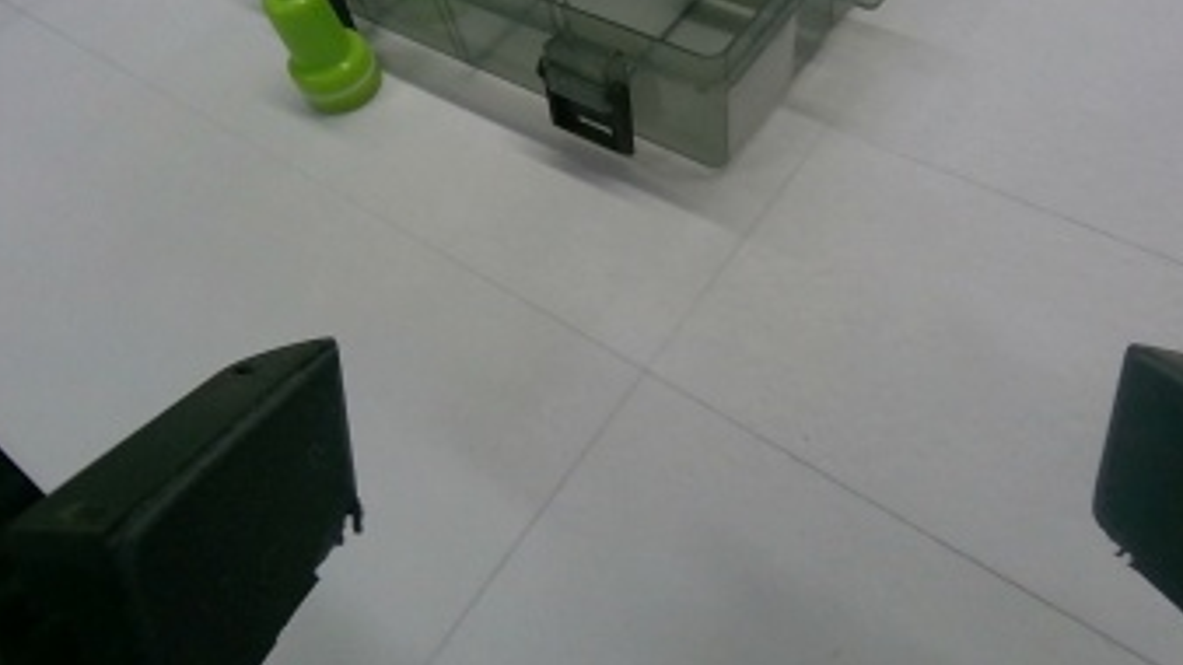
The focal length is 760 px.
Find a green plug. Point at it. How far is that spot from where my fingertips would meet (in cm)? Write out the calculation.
Where the fingertips would meet: pixel (709, 372), depth ~ 11.2 cm
Green plug: pixel (334, 64), depth ~ 23.6 cm
Forward = object depth - fingertip depth = 23.6 - 11.2 = 12.4 cm
Right of the fingertips ~ -10.7 cm
Down from the fingertips ~ -8.9 cm
Distance = sqrt(forward**2 + right**2 + down**2) = sqrt(12.4**2 + (-10.7)**2 + (-8.9)**2) = 18.6 cm
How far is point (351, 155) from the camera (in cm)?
23.8
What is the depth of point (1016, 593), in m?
0.154
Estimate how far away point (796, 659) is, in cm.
15.3
